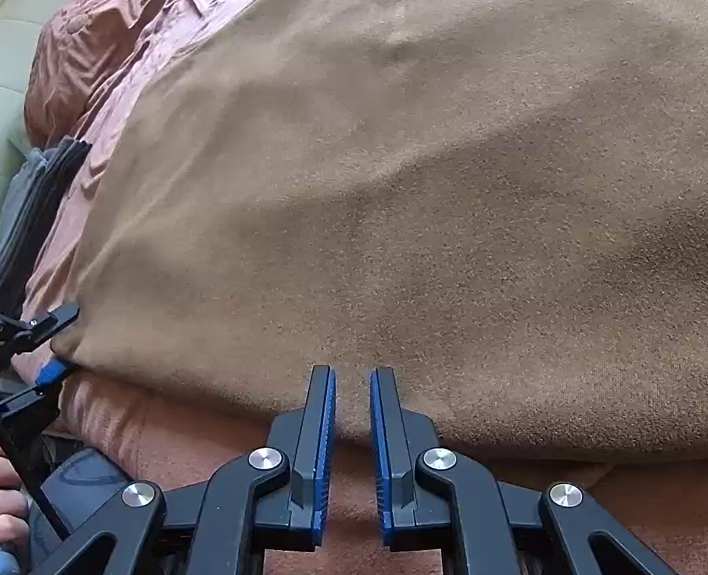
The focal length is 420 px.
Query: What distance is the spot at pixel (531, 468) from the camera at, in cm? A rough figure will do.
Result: 11
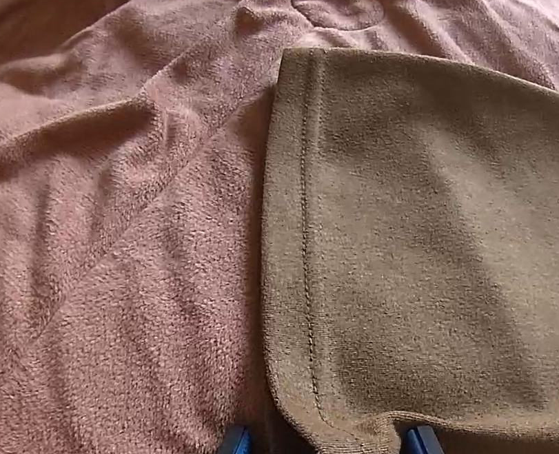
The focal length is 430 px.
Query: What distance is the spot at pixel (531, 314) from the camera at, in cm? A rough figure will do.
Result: 12
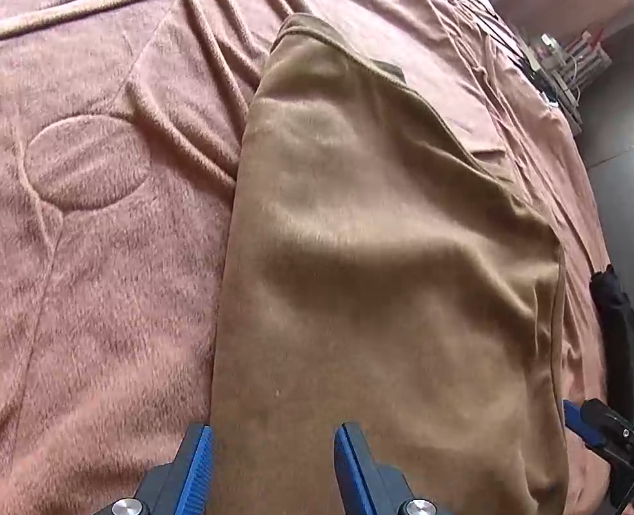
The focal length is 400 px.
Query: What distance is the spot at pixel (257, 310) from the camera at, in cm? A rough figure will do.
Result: 14
